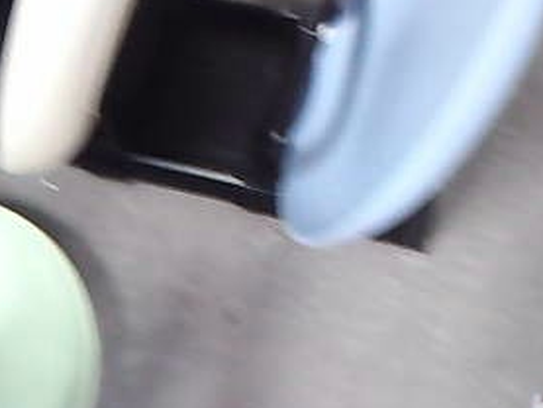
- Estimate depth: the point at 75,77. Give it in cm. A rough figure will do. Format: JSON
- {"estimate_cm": 35}
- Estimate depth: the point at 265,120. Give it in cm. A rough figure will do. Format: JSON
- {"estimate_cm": 48}
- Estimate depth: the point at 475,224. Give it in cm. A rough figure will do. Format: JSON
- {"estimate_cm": 46}
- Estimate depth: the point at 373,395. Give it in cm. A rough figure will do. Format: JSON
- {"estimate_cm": 43}
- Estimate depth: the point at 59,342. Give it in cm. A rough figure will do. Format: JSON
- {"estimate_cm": 45}
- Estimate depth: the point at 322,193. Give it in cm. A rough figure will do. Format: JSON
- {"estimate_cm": 43}
